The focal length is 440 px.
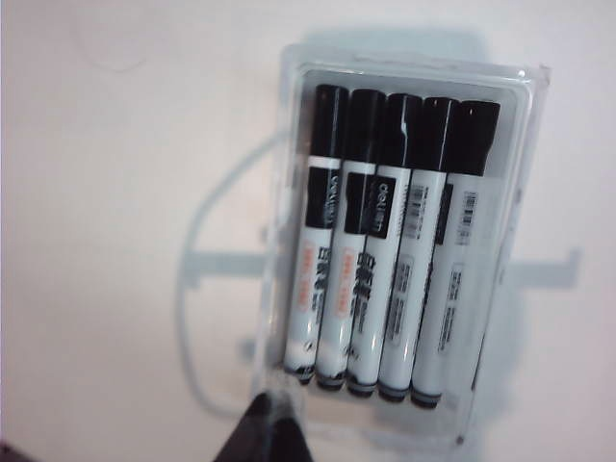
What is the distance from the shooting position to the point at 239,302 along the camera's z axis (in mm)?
229

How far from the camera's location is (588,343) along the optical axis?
216mm

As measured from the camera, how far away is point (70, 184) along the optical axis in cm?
22.6

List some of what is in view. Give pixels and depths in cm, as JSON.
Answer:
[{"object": "packaging box", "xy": [539, 87], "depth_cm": 19.6}]

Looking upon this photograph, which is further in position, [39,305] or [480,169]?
[39,305]

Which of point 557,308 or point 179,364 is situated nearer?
point 557,308

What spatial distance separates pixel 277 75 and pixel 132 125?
76mm

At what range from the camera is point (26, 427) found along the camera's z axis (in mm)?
254

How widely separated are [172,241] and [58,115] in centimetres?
8.4

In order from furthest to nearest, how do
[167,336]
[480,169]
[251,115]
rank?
1. [167,336]
2. [251,115]
3. [480,169]

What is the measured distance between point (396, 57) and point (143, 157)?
0.428 feet

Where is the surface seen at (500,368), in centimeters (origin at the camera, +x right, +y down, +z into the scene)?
(9.4, 7.0, 22.3)

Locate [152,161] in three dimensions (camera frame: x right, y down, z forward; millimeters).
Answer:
(-80, -34, 219)

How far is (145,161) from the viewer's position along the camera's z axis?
0.220m

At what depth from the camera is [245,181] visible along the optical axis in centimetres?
21.7

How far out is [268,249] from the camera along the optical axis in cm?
22.2

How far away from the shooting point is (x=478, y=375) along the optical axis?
224 millimetres
